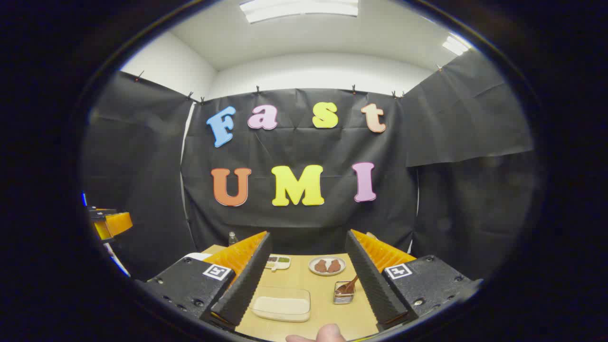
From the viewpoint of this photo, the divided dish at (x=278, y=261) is 0.74m away.
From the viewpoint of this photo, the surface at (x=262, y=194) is 1.03m away.
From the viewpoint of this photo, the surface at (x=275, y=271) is 0.65m away.
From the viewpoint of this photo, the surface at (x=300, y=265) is 0.72m away.
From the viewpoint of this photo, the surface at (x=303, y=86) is 1.25m away.
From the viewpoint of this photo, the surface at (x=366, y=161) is 1.09m away.
